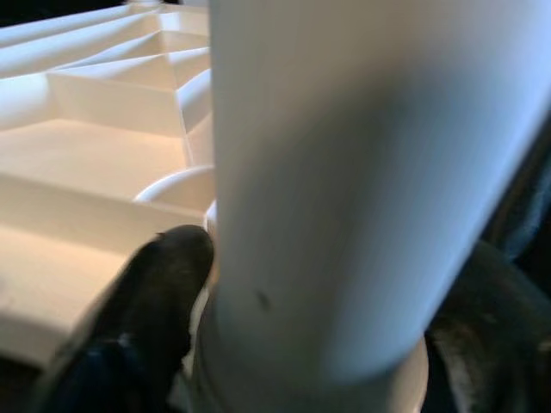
pixel 125,297 depth value (centimeters) = 6.3
pixel 473,117 camera distance (centimeters) = 4.2
range offset pixel 435,345 behind pixel 320,152 (centimeters) = 2.3
pixel 455,372 camera distance (centimeters) = 6.5
camera depth of pixel 468,357 (centimeters) = 6.4
sensor-to-pixel 395,369 distance (centimeters) = 6.4
